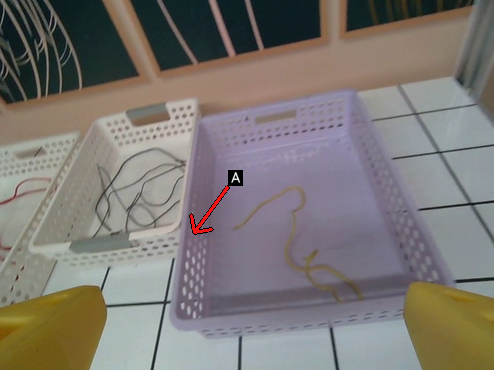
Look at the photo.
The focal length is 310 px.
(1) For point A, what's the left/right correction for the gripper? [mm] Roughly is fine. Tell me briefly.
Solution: About 68 mm to the left, I think.
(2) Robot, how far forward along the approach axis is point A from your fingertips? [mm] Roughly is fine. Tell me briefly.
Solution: 242 mm in the pointing direction.
